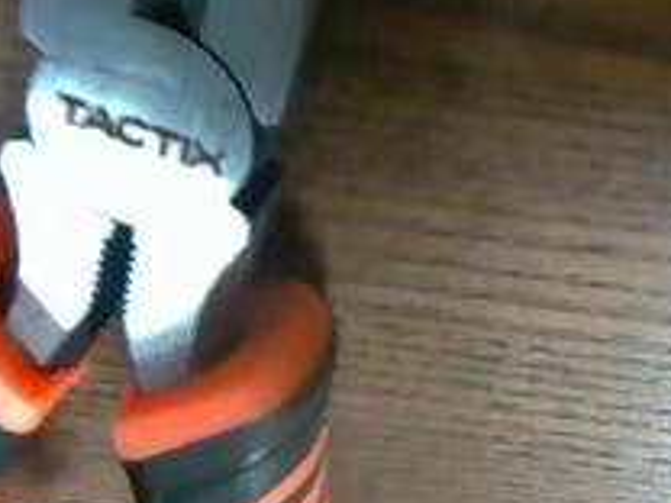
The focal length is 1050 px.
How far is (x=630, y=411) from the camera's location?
99 mm

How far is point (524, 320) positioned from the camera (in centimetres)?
9.7

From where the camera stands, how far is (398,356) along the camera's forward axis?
0.334ft

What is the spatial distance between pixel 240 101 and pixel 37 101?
0.015 m

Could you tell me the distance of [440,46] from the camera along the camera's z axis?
0.086 metres

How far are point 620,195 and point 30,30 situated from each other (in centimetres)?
4.8

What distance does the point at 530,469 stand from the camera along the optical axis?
0.346 feet

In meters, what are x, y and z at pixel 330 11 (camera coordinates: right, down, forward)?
(0.000, -0.020, 0.087)

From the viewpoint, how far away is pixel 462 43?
8.5 cm

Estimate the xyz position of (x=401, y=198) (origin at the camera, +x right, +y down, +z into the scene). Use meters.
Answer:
(0.006, -0.005, 0.093)

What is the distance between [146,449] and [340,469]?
0.073 ft

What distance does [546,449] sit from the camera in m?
0.104

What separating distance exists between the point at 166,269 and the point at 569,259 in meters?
0.034

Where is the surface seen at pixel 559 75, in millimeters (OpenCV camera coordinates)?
(18, -15, 85)

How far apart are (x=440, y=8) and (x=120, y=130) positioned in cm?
2.6

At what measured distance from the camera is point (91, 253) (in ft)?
0.303

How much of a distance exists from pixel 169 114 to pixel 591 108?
3.3 centimetres

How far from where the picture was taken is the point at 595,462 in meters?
0.103
